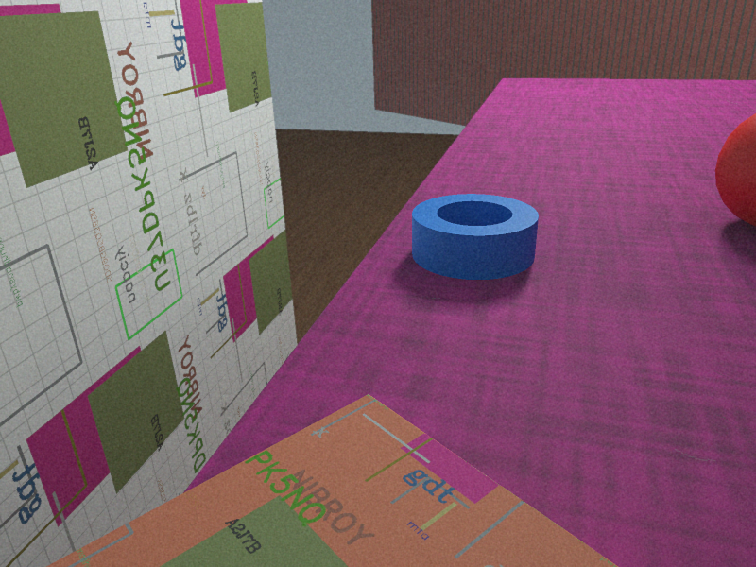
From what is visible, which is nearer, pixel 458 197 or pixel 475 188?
pixel 458 197

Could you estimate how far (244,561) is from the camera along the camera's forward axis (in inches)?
3.49

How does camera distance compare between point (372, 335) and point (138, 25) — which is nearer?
point (372, 335)

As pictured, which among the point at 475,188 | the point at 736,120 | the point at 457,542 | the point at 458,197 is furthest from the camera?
the point at 736,120

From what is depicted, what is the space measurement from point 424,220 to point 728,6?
375.0 centimetres

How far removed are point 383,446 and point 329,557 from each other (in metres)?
0.025

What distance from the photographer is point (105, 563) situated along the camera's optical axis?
8.9cm

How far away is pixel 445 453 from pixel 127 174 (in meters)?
0.577

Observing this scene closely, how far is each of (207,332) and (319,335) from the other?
0.608 m

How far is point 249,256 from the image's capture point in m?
0.866

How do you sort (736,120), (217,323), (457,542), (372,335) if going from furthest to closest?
(217,323) > (736,120) > (372,335) > (457,542)

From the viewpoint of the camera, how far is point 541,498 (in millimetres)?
137

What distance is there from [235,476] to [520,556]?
4.9 centimetres

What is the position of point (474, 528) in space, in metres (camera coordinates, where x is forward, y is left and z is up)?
(0.093, -0.015, -0.038)

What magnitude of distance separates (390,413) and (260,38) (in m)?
0.821

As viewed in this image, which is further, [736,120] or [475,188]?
[736,120]

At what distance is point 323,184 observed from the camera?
3.467 meters

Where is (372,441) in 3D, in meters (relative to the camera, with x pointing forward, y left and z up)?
(0.111, 0.001, -0.029)

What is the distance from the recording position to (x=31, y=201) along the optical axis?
495mm

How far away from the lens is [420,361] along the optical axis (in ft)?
0.620

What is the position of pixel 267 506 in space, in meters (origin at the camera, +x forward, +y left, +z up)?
(0.098, 0.018, -0.036)

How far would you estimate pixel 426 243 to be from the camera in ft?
0.805

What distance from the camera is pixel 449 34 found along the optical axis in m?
4.678
